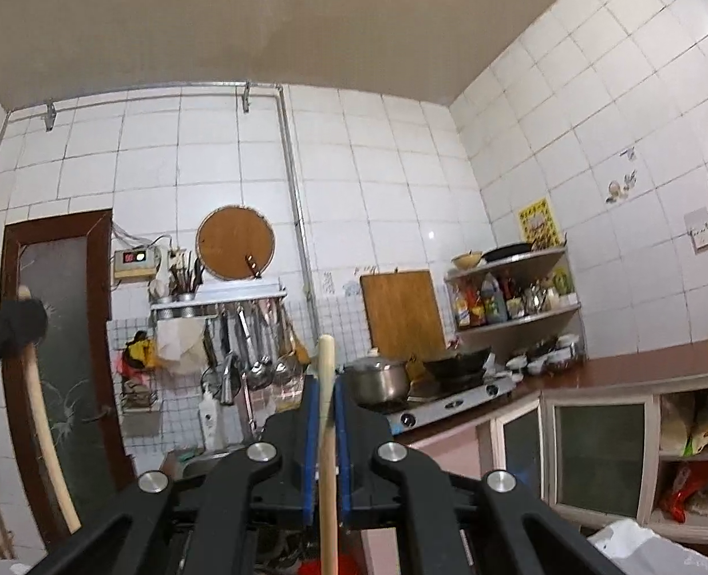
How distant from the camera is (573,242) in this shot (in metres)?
1.682

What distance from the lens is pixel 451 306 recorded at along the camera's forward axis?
1944mm

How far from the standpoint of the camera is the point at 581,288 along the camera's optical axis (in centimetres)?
165.3

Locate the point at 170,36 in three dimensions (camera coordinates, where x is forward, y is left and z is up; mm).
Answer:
(1247, 876, 1266)

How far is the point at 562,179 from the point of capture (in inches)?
66.30

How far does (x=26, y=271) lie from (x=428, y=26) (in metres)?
2.481

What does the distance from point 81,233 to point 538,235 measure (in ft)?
8.066

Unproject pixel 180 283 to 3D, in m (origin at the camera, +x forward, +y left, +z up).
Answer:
(1.355, 0.727, 0.018)

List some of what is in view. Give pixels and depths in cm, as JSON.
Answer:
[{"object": "steel pot", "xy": [380, 377], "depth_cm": 125.3}, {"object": "light wooden stick", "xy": [327, 488], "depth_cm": 10.3}, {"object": "wok", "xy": [458, 363], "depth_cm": 137.1}, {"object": "corner shelf", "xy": [512, 310], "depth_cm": 178.0}]

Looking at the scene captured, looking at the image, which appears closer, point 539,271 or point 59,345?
point 59,345

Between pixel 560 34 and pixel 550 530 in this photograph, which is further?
pixel 560 34

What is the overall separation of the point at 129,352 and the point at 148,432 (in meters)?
0.399

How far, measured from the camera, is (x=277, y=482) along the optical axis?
0.070 meters

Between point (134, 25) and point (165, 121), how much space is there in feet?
1.953

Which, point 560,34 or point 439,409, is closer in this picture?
point 439,409

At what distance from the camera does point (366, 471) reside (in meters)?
0.075

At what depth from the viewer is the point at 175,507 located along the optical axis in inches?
2.29

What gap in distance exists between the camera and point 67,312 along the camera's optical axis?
1.192m
